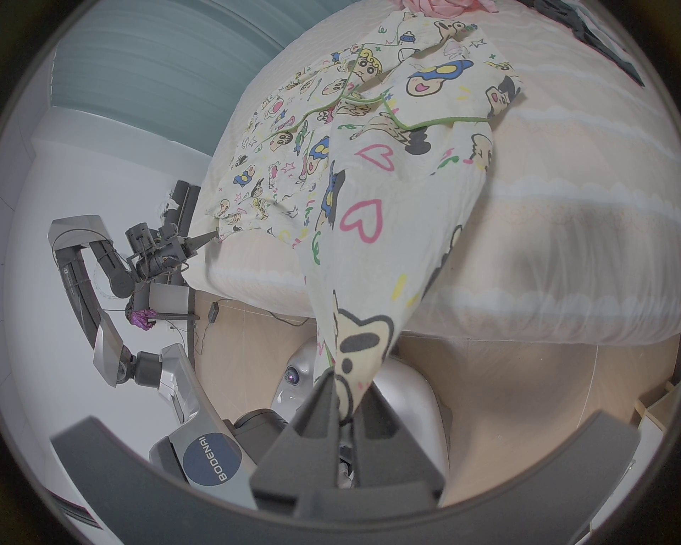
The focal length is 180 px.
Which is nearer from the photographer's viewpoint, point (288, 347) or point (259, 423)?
point (259, 423)

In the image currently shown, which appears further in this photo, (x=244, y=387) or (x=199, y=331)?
(x=199, y=331)

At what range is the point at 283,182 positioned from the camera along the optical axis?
8.95 inches

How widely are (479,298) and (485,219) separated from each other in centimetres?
5.3

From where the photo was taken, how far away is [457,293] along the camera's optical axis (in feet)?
0.358

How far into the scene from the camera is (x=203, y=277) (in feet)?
1.509

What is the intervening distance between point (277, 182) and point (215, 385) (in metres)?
1.988

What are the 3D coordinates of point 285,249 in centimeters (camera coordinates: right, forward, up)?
(-6.6, 21.6, 2.7)

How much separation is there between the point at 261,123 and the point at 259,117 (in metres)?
0.063

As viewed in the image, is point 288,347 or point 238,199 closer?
point 238,199

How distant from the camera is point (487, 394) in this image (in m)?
0.362

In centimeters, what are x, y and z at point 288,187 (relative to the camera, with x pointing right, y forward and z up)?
(-6.4, 21.2, 10.5)

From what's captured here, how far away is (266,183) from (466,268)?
0.287 metres

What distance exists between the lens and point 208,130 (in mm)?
1391

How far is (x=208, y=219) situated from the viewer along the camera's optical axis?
19.18 inches

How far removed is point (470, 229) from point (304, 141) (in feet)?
0.728

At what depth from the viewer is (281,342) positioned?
0.861 metres

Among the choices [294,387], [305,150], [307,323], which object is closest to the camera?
[305,150]

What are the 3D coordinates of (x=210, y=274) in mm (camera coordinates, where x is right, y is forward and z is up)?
(-323, 400, -4)

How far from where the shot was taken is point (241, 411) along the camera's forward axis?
3.474 feet

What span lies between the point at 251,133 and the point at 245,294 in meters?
0.430

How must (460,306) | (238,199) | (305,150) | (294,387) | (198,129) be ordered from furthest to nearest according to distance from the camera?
(198,129), (294,387), (238,199), (305,150), (460,306)

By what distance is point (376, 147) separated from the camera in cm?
8.9
